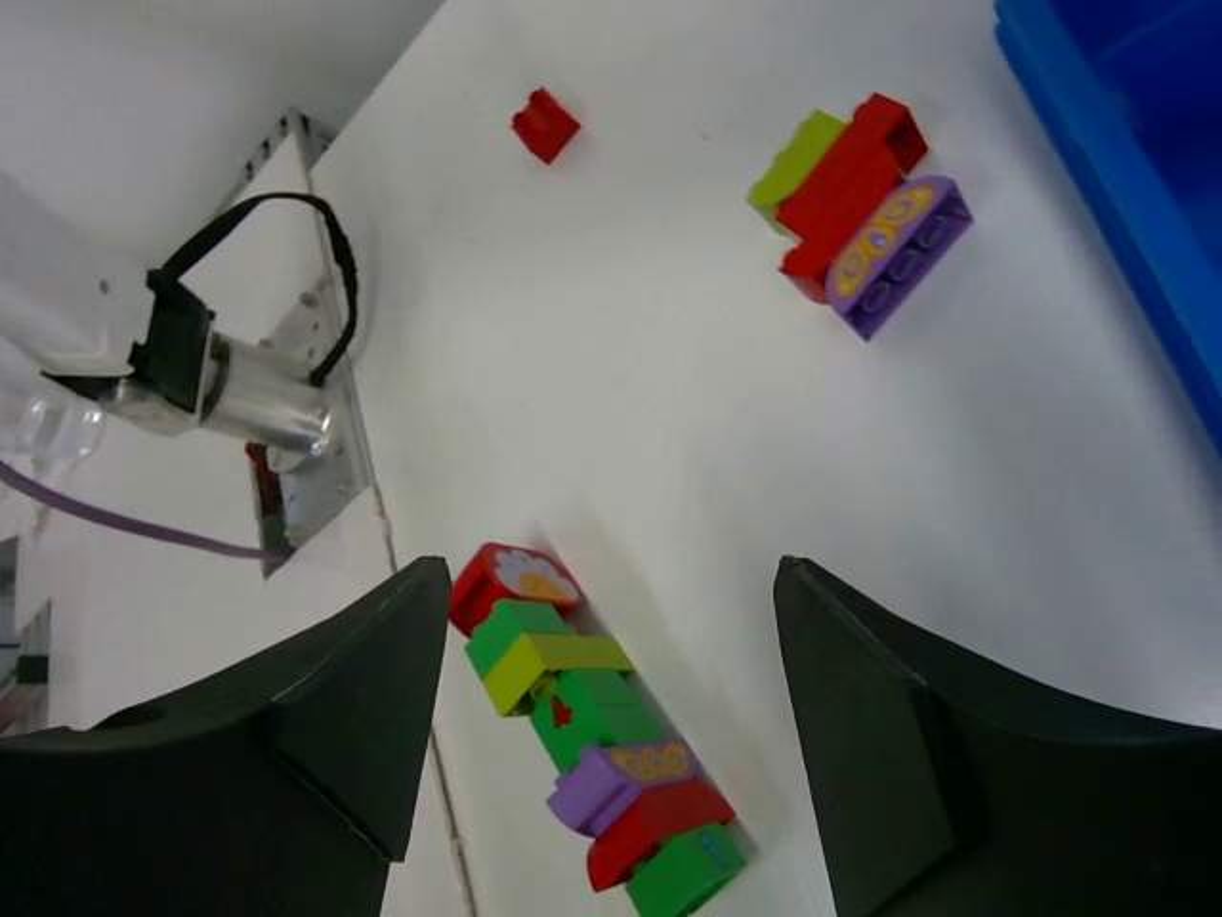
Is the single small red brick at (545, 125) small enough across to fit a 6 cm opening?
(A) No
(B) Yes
B
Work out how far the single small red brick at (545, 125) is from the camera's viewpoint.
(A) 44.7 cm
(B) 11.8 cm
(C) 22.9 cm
A
